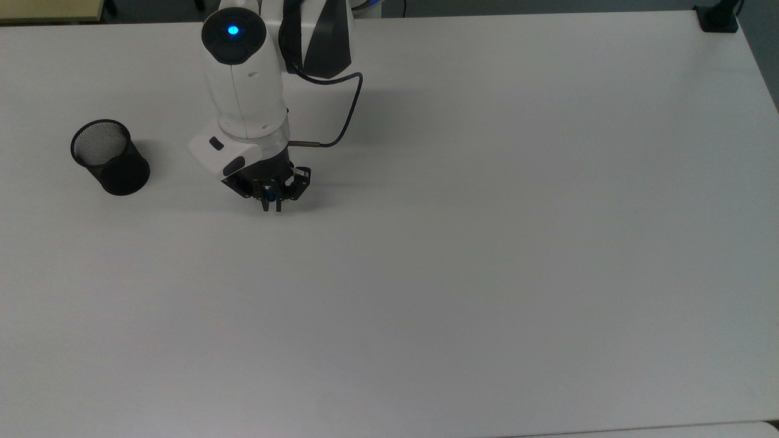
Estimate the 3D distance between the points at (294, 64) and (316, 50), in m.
0.04
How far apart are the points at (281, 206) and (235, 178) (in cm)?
9.3
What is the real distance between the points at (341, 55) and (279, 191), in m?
0.24
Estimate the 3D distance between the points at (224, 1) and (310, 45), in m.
0.11
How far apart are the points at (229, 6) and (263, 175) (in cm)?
22.3
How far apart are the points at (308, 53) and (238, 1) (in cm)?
9.8
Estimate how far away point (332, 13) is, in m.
0.65
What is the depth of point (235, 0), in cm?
63.4
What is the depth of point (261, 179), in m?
0.75
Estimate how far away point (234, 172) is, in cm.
68.9
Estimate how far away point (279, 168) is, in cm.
75.0
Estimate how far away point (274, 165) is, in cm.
73.8
